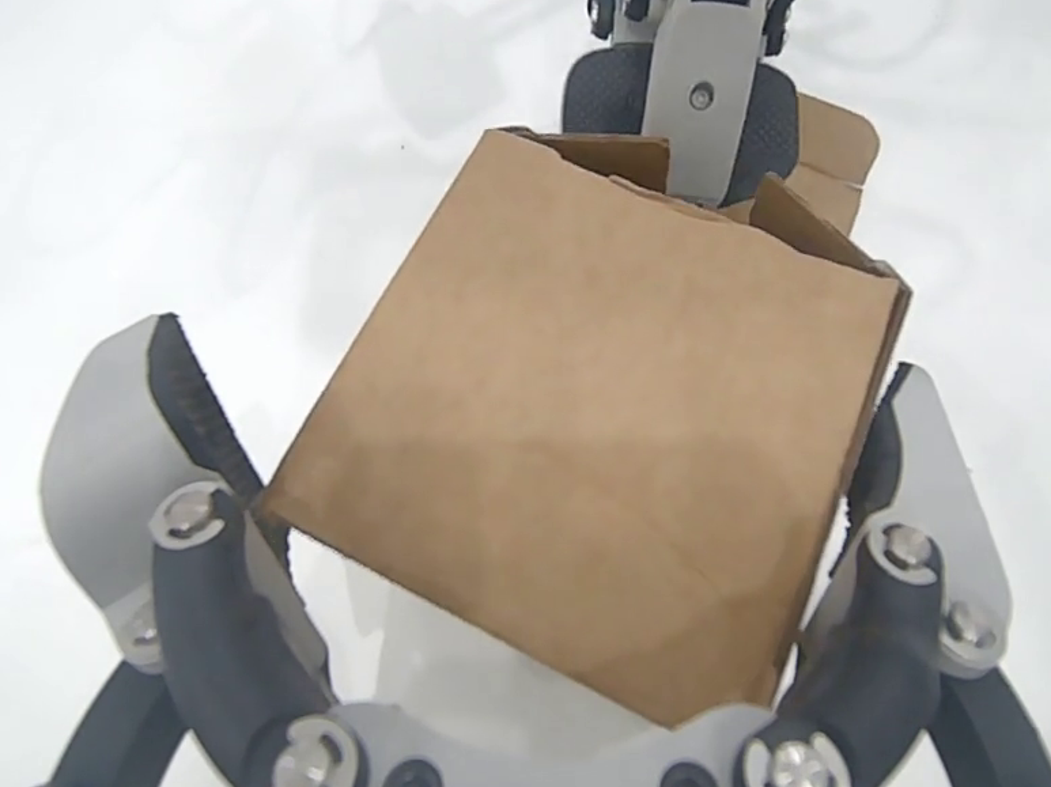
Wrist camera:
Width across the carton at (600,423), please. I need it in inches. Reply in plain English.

The carton at (600,423) has a width of 3.2 in.

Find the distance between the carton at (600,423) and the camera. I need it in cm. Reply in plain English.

From where the picture was taken, the carton at (600,423) is about 10.1 cm away.

